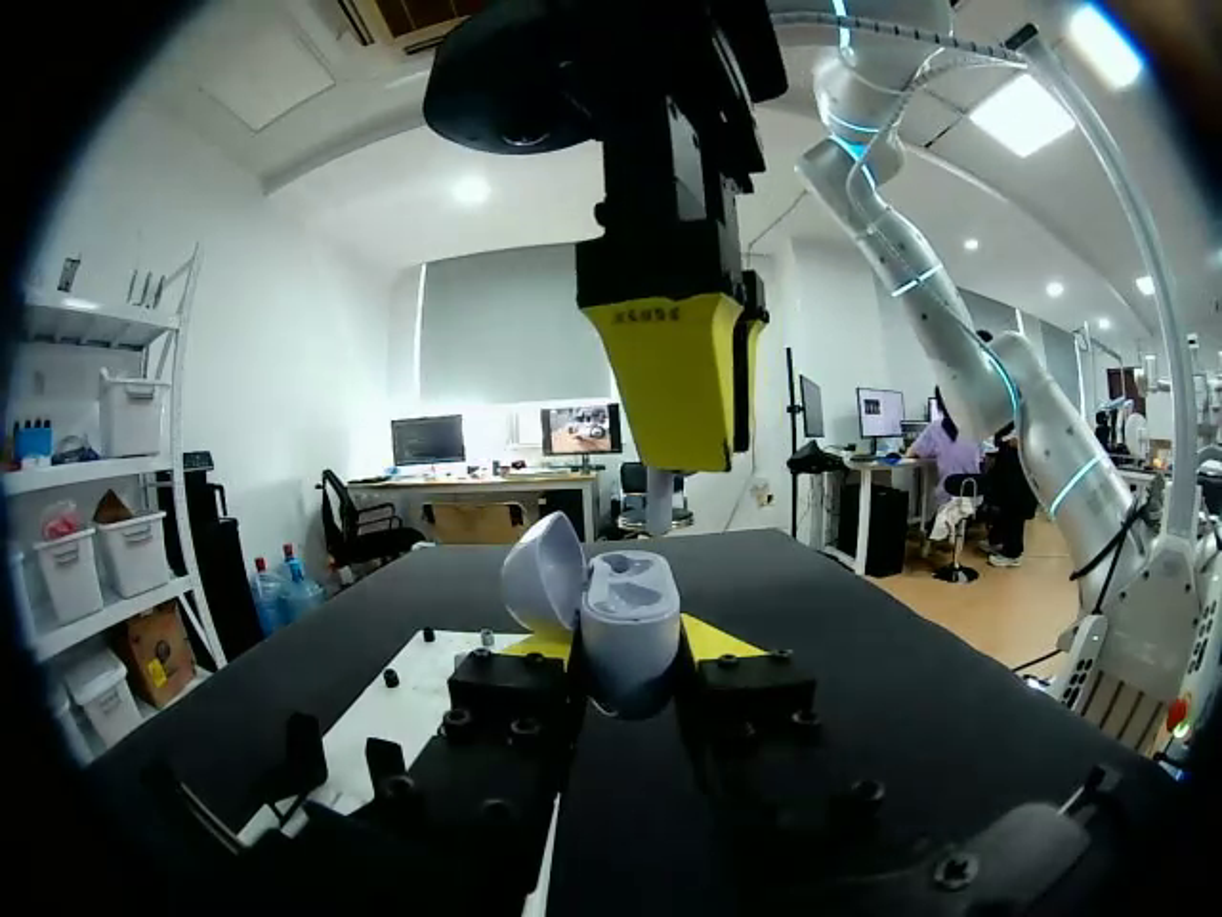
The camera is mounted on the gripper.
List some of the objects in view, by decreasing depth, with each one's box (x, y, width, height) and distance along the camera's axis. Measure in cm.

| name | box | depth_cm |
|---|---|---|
| computer monitor | [540, 403, 82, 54] | 263.2 |
| computer monitor | [391, 415, 75, 51] | 258.2 |
| computer monitor | [857, 388, 48, 49] | 234.9 |
| wooden desk | [348, 472, 252, 71] | 234.1 |
| computer monitor | [800, 376, 25, 63] | 220.4 |
| black computer tower | [836, 485, 73, 92] | 205.1 |
| wooden desk | [817, 447, 119, 128] | 198.8 |
| black office chair | [617, 462, 76, 75] | 187.3 |
| black office chair | [315, 470, 111, 99] | 182.3 |

